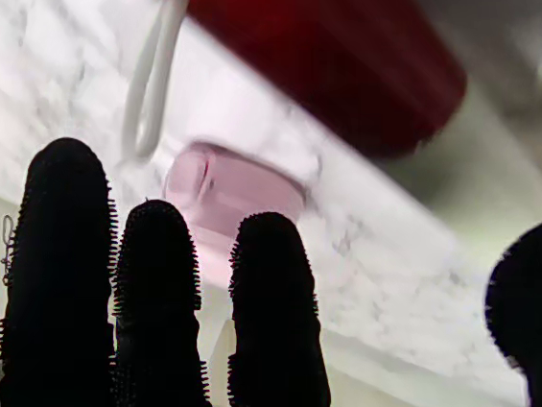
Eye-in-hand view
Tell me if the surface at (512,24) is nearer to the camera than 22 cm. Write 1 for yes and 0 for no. 1
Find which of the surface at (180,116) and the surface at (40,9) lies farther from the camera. surface at (180,116)
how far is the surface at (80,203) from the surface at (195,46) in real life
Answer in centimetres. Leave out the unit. 9.1
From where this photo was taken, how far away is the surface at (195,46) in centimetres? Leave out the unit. 16.2
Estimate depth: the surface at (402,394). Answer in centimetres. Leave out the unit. 74.7
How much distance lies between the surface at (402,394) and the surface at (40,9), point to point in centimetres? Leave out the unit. 70.9
